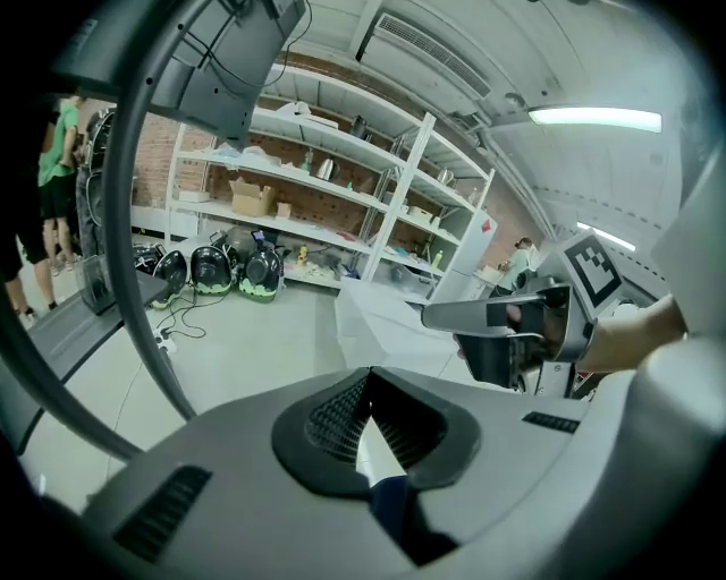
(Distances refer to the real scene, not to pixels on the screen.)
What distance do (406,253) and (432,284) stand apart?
522 mm

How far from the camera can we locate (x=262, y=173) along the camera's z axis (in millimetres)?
1510

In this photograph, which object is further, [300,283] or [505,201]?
[505,201]

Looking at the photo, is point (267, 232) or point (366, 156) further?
point (267, 232)

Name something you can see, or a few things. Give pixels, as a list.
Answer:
- brick wall (155,169)
- long ceiling lamp (594,117)

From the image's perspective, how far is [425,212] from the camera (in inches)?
71.92

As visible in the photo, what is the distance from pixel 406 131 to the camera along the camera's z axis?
1.353 meters

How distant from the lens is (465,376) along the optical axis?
131.6 centimetres

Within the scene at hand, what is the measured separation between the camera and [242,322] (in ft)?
3.323

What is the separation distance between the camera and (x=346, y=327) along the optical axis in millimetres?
1179

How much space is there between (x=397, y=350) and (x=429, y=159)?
227.5 centimetres

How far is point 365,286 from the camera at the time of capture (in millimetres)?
1493

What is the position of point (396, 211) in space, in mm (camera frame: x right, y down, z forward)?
(285, -679, 1457)

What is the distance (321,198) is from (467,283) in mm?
2365

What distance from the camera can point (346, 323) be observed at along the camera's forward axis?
120.0cm

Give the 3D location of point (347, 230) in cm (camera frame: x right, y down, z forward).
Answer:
(-21.4, -70.8, 209.4)

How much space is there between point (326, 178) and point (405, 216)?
2.598 ft
